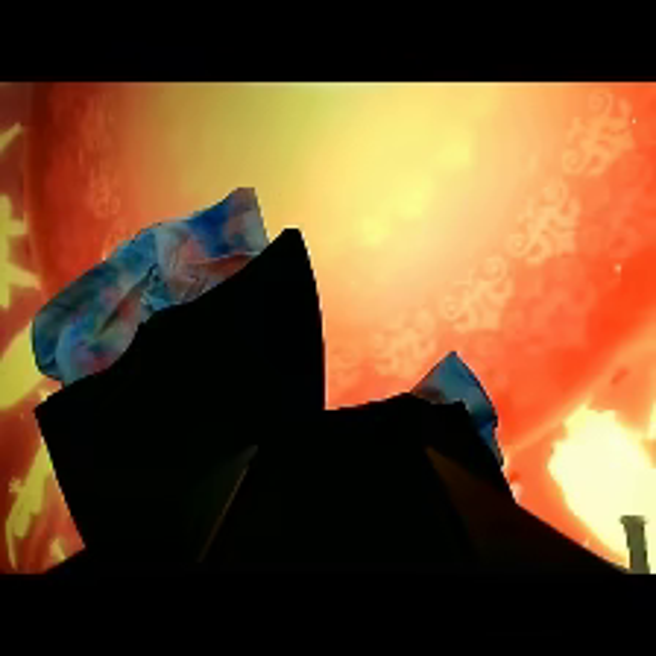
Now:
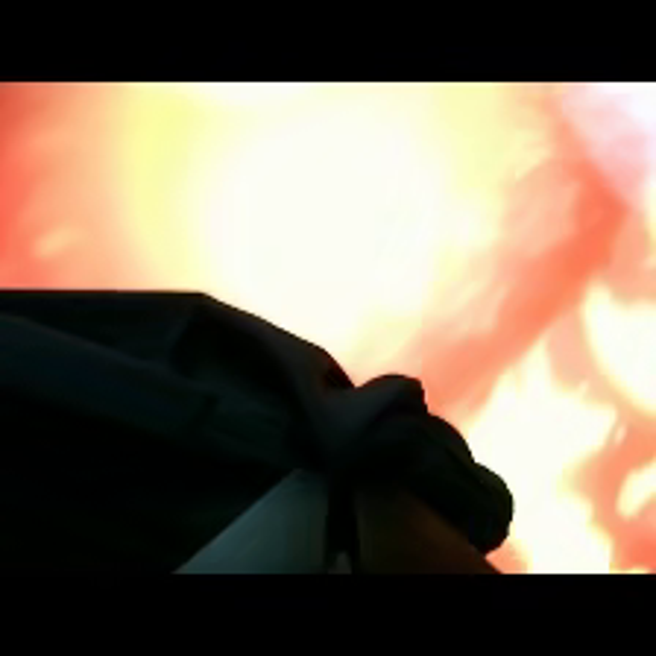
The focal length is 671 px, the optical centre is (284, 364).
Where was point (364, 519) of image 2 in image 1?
on the gripper
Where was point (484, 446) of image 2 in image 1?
[578, 489]
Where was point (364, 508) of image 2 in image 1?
on the gripper
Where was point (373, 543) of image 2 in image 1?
on the gripper
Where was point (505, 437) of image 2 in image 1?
[603, 481]
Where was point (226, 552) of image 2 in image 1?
on the gripper
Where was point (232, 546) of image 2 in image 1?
on the gripper
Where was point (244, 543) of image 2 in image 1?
on the gripper
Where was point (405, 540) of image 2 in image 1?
on the gripper
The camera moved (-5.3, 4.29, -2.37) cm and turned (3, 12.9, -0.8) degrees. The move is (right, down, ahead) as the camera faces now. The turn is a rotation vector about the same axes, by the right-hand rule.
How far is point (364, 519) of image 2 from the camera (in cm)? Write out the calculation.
In image 1: it moves with the camera, so can't triangulate
Estimated depth ≈ 12.5 cm
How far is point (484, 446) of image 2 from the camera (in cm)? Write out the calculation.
In image 1: (578, 489)
Lens distortion: small
With the camera's turn undone = (578, 489) rotated by (-3, -12.9, 0.8) degrees = (412, 519)
Parallax in y = 519 − 446 = 73 px
Pixels from centre = 519 − 364 = 155 px
Depth = (focal length × move down − pixels from centre × move ahead) / parallax = (671 × 4.29 − 155 × (-2.37)) / 73 = (2878.59 − (-367.35)) / 73 = 3245.94 / 73 = 44.5 cm
